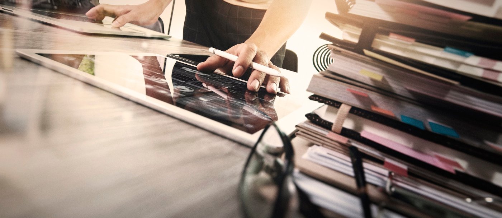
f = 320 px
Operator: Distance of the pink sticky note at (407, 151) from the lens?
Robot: Roughly 26.2 centimeters.
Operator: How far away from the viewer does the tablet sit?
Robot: Roughly 36.0 centimeters.
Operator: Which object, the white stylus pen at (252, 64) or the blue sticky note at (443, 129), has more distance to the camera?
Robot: The white stylus pen.
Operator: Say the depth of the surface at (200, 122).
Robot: Roughly 28.1 centimeters.
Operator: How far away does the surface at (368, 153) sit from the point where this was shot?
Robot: Roughly 26.1 centimeters.
